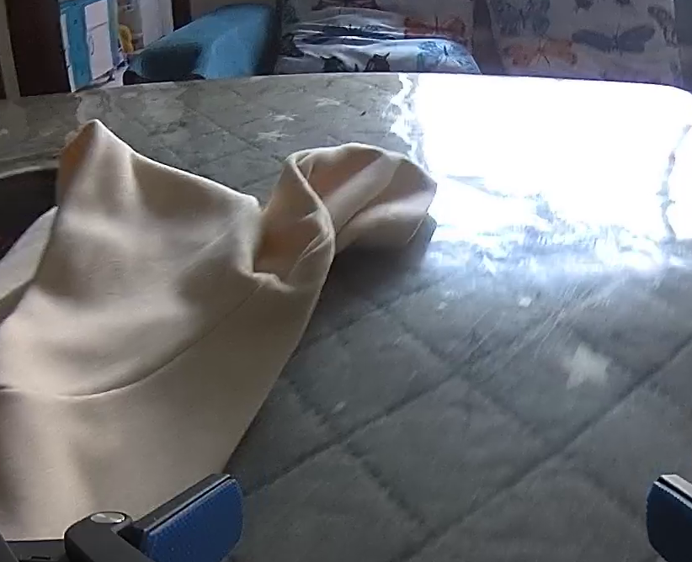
What's the length of the vector from the cream garment at (124, 327) to the surface at (345, 18)? Answer in mm. Answer in JSON.
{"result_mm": 1732}
distance camera the surface at (350, 378)
Answer in mm. Answer in JSON.
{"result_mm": 236}
At what distance from the camera does the surface at (106, 346) appear? Answer in mm. Answer in JSON.
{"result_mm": 207}
When you look at this picture and think about how far things are from the camera, which would you say is nearer, the surface at (537, 492) or the cream garment at (124, 327)? Answer in JSON.
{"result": "surface at (537, 492)"}
What is the depth value of the surface at (364, 282)? Answer in mm. Answer in JSON.
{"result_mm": 290}
So how far away from us is the surface at (345, 18) in this picture? Answer in mm. Answer in JSON.
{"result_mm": 1753}
Tell me how far into the scene the surface at (216, 47) sits, measured from the camera. Answer in mm. Answer in JSON.
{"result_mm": 1450}
